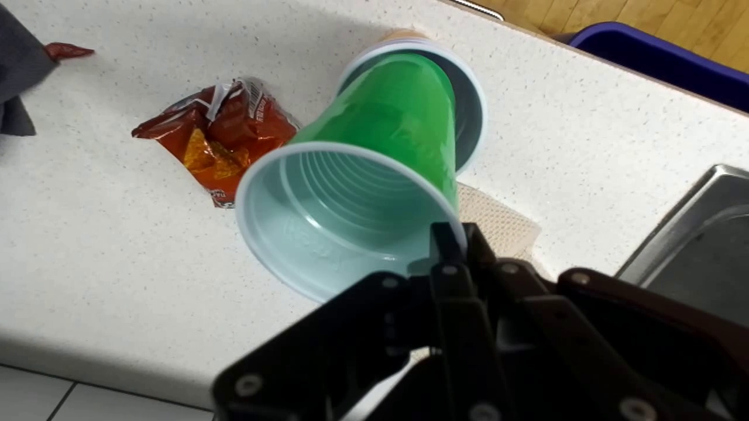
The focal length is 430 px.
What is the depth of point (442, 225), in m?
0.163
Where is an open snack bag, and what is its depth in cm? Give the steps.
Position in the image: (251, 119)
Endpoints: (184, 167), (255, 83)
Size in pixels = sqrt((255 - 184)^2 + (167 - 83)^2) = 110 px
Real size: about 8.7 cm
Depth = focal length * real size / size in pixels = 430 * 8.7 / 110 = 34.0 cm
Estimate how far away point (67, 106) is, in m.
0.398
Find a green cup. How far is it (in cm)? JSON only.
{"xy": [403, 117], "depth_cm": 15.8}
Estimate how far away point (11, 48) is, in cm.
35.1
